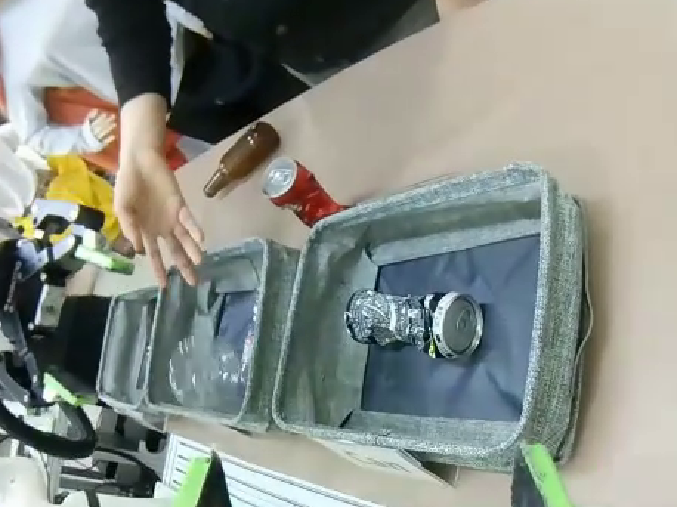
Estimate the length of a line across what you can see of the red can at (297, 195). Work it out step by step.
True span ≈ 4.5 cm
Opposite edges: (286, 207), (315, 179)
Span in the image = √((315 - 286)² + (207 - 179)²) = 40 px
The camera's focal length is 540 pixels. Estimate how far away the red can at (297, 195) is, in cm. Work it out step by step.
Depth = focal length · true span / span in the image = 540 · 4.5 / 40 = 60.8 cm
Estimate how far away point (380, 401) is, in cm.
52.7
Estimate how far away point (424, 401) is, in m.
0.49
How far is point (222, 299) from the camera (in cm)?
82.8
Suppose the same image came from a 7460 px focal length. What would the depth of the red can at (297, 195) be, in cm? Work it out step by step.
Depth = focal length · true span / span in the image = 7460 · 4.5 / 40 = 839.2 cm
